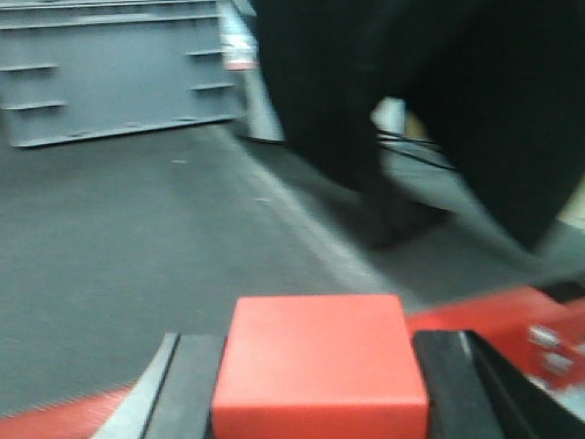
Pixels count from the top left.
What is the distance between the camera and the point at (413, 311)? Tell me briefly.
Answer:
Somewhere near 564 mm.
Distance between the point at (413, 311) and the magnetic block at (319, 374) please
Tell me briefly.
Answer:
Just about 491 mm.
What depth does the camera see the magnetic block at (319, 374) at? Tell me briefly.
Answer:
That's 91 mm.
